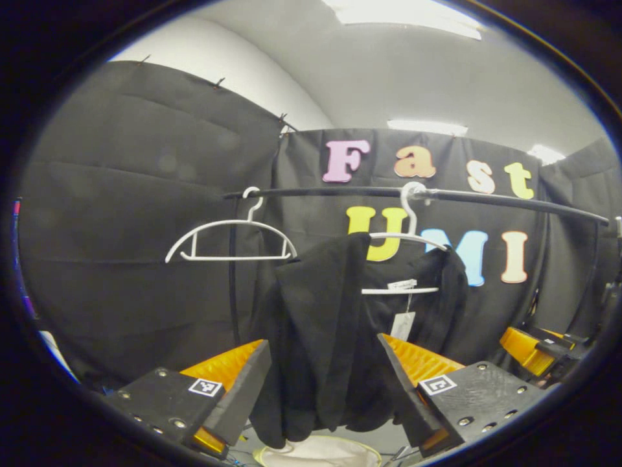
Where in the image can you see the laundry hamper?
[321, 450]

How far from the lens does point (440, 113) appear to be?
200.6 centimetres

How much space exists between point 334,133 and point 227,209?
927mm

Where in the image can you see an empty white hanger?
[230, 224]

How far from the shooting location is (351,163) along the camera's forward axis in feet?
4.003

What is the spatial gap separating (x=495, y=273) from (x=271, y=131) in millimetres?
1762

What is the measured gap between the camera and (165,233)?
29.35 inches

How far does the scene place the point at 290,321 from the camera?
0.259 meters

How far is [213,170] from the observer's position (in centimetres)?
96.6

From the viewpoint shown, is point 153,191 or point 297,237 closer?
point 153,191

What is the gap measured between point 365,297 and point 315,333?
4.79 inches

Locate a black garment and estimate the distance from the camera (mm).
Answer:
(308, 292), 259 mm

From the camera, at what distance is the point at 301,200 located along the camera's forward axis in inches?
49.11

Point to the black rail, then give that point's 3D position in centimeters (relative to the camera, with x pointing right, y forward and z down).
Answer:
[489,198], at (29.2, 24.1, -6.7)

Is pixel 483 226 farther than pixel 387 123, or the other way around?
pixel 387 123

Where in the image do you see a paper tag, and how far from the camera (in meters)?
(403, 324), 0.344 meters

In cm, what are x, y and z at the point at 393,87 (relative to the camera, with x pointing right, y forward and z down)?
(105.8, 190.8, -220.9)

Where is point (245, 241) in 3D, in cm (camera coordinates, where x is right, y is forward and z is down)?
(-38.2, 115.4, 5.3)

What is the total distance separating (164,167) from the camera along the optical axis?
0.717m

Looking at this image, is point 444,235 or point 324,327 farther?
point 444,235

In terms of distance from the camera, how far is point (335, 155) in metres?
1.266

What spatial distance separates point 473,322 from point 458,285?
81.1cm
